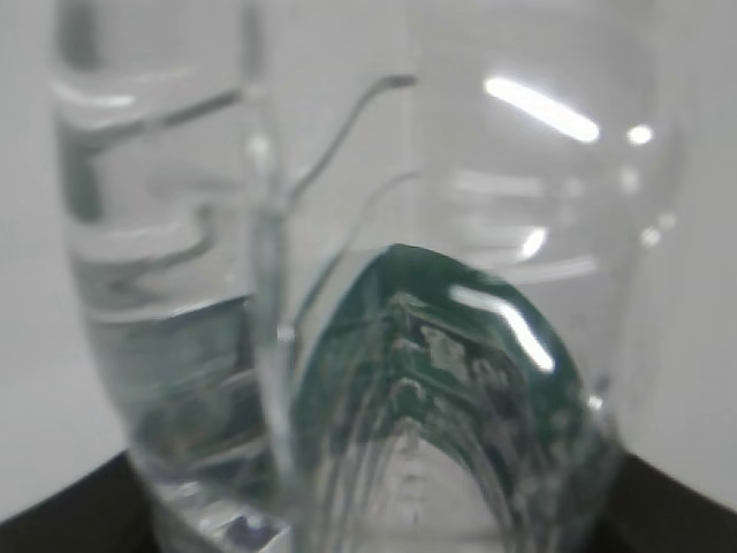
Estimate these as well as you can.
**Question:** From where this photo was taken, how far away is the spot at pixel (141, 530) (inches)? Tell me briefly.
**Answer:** From the lens, the spot at pixel (141, 530) is about 2.5 inches away.

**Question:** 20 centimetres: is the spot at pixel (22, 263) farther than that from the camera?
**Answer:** yes

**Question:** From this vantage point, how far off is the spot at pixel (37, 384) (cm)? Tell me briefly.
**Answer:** The estimated depth of the spot at pixel (37, 384) from the camera is 30.4 centimetres.

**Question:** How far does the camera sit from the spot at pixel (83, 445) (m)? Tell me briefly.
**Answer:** The spot at pixel (83, 445) appears at a camera distance of 0.337 metres.

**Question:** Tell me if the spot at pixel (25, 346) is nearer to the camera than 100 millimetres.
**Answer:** no

